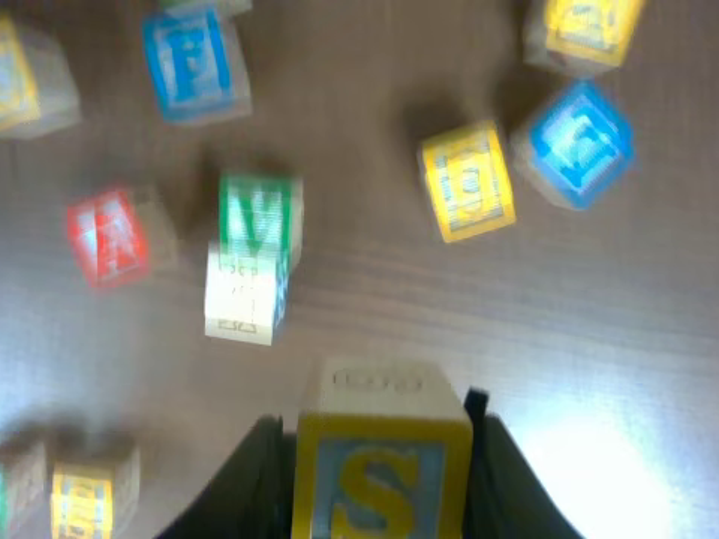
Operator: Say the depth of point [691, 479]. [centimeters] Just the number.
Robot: 25.7
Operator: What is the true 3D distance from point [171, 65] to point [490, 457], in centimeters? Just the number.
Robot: 18.5
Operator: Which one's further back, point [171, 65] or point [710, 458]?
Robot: point [710, 458]
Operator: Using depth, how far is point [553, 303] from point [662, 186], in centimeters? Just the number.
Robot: 7.2
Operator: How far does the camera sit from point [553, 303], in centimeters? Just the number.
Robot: 23.8
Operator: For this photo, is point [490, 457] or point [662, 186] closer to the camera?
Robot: point [490, 457]
